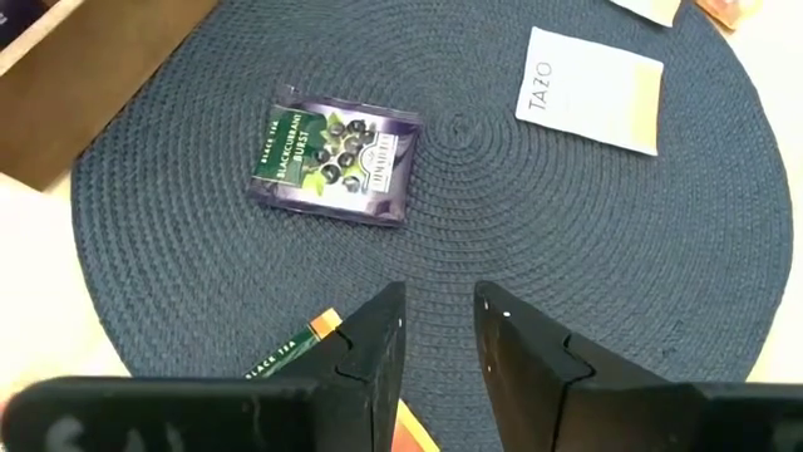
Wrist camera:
gripper-frame offset to the purple tea packet located at (334, 158):
left: 1.8 in, up: 0.7 in and forward: 4.4 in
the white packet located at (590, 92) left or right of hand:
right
remaining end effector advance to the white packet located at (590, 92):
6.0 in
Wrist-cam up/down from the gripper axis toward the white packet located at (590, 92):
up
